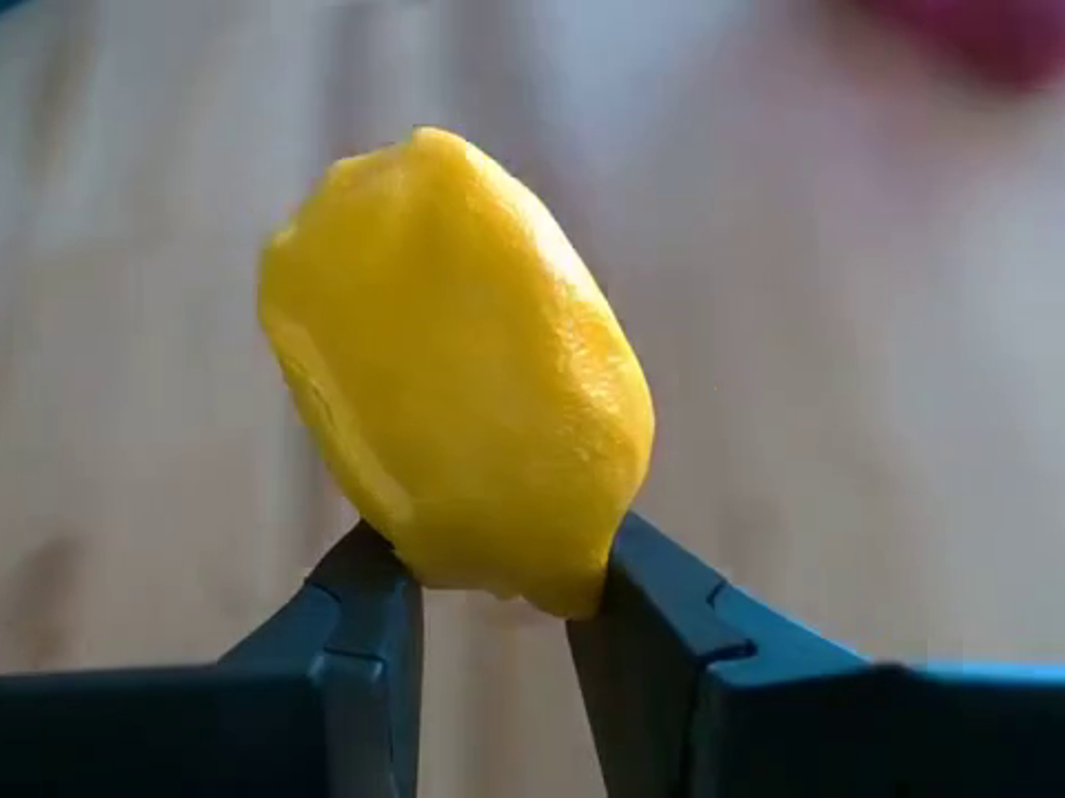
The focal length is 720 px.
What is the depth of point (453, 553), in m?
0.08
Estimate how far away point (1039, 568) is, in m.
0.19
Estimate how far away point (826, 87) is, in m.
0.25
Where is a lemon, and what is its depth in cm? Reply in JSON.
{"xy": [462, 373], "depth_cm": 7.8}
